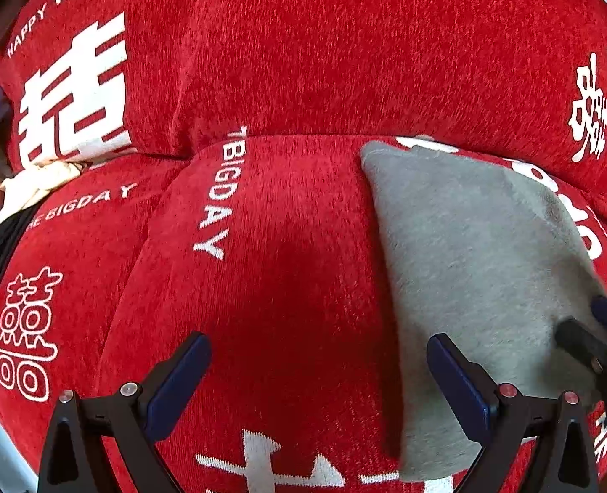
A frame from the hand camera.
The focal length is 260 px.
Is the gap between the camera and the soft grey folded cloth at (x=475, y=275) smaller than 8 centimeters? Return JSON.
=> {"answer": false}
